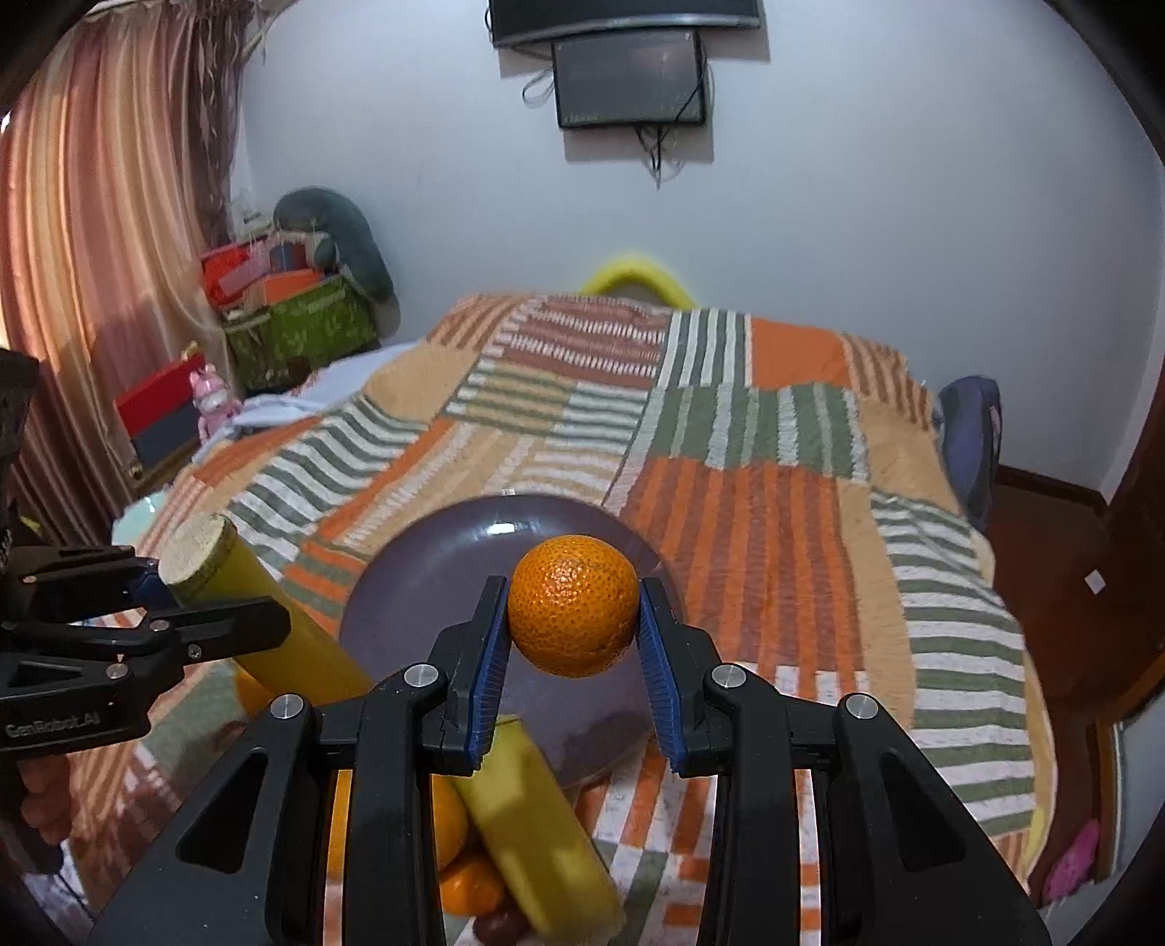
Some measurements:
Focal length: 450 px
The dark purple plate @ x=422, y=586 has a depth from the camera of 10.4 in.
The real-world width of the small orange @ x=572, y=602 is close to 1.2 in.
The depth of the small orange @ x=572, y=602 is 3.9 in.
